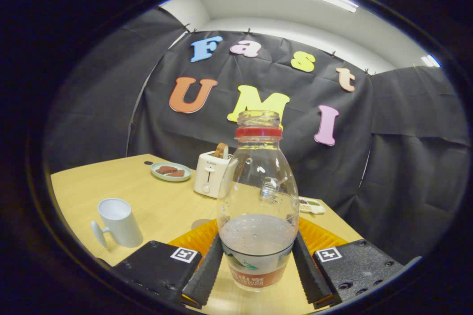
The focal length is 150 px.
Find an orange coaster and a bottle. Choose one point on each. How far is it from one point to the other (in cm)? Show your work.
Orange coaster: at (197, 238), depth ~ 9.1 cm
Bottle: at (258, 203), depth ~ 8.7 cm
Difference across the image ~ 6.1 cm
Depth difference = 9.1 - 8.7 = 0.4 cm
Straight-line distance = sqrt(difference across the image**2 + depth difference**2) = sqrt(6.1**2 + 0.4**2) = 6.1 cm
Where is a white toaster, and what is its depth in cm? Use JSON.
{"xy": [209, 174], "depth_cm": 49.2}
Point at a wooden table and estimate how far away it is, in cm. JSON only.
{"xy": [155, 203], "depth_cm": 34.8}
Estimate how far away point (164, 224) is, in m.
0.278
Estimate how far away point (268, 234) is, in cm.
8.5
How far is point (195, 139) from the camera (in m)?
0.832
